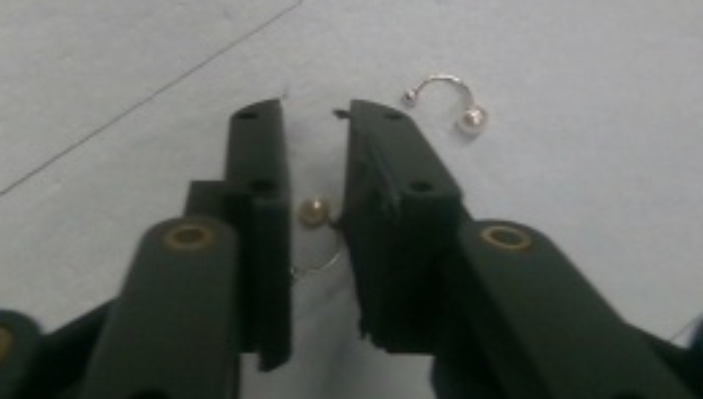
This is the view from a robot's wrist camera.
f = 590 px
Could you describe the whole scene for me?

A dark two-fingered gripper reaches over a pale grey surface marked by a thin dark line. One curved piece of jewelry with a round bead is seen between the fingers, and a similar one lies beyond the right finger. The picture is a little blurry and dim.

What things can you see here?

I can see a dark two-fingered gripper and two curved metal pieces of jewelry with round beads, on a pale surface.

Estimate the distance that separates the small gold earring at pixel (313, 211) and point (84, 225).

1.6 inches

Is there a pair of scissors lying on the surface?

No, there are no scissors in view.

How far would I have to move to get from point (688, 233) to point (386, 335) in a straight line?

2.8 inches

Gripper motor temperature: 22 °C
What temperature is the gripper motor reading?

22 °C

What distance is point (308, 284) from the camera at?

4.1 inches

